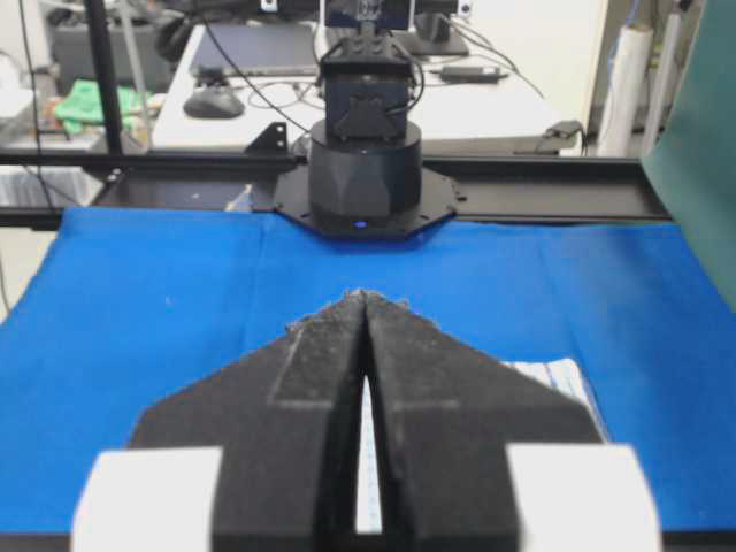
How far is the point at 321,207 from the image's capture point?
77.1cm

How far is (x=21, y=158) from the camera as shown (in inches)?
34.70

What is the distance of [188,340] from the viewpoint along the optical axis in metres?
0.613

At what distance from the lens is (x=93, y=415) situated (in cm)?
52.3

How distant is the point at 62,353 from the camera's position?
578 mm

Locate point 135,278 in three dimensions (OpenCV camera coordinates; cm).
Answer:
(-20.6, -0.7, 67.6)

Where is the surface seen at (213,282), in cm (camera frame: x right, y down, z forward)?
(-13.8, -0.4, 68.6)

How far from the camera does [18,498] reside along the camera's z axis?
1.497 feet

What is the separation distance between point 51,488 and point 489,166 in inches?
25.15

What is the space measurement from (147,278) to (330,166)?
0.206m

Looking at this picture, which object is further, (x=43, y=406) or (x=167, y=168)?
(x=167, y=168)

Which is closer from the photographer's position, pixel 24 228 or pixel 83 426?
pixel 83 426

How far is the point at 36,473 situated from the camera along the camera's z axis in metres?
0.474

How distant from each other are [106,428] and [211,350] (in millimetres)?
115

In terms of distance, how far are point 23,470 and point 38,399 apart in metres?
0.070

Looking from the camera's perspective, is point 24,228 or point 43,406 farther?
point 24,228

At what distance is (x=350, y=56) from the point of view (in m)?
0.670

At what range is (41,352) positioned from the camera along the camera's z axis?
1.894 ft

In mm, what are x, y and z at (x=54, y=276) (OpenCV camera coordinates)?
(-277, -9, 670)

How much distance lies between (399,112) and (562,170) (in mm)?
312

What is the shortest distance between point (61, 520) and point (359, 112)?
1.429 feet
